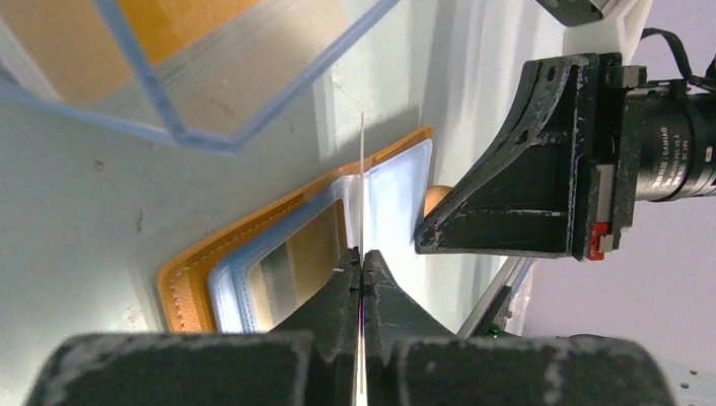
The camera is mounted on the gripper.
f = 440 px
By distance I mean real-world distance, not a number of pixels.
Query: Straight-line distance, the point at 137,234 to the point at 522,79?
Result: 8.5 inches
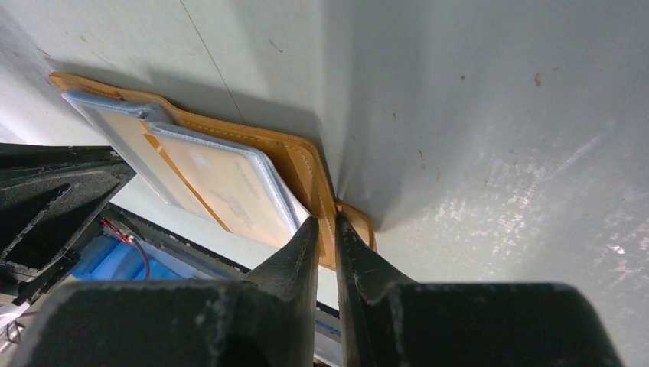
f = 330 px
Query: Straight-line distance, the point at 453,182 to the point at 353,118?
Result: 1.4 inches
